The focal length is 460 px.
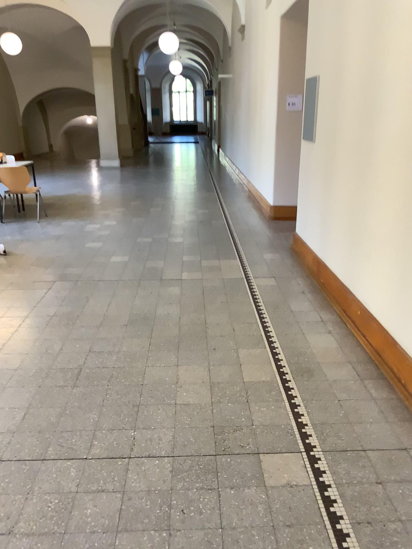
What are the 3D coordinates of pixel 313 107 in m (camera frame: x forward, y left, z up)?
(4.47, -1.06, 1.58)

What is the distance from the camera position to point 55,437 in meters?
2.25

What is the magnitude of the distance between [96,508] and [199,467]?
47cm

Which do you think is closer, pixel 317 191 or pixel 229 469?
pixel 229 469

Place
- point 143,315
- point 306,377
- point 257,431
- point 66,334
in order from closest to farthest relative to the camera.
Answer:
point 257,431 → point 306,377 → point 66,334 → point 143,315

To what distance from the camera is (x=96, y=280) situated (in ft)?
14.2

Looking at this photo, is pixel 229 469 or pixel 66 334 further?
pixel 66 334

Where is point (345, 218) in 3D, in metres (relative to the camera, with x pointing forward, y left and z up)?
(3.61, -1.11, 0.39)

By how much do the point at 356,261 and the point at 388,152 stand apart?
905 mm

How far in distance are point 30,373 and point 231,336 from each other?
4.48ft

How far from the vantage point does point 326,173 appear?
4.14 m

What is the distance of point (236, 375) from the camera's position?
2.79 metres

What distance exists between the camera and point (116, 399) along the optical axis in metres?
2.55

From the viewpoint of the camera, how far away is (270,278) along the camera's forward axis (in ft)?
14.3

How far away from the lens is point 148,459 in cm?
211

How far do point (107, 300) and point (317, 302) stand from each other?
1.79 metres

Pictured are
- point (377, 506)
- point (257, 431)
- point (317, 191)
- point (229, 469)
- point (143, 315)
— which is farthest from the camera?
point (317, 191)

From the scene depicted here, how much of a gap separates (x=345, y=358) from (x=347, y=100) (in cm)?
194

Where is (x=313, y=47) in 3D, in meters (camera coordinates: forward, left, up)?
(4.44, -1.05, 2.16)

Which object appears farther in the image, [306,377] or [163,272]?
[163,272]

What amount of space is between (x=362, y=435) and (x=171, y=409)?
985 mm

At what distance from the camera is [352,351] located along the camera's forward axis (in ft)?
9.97

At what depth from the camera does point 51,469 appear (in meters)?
2.06
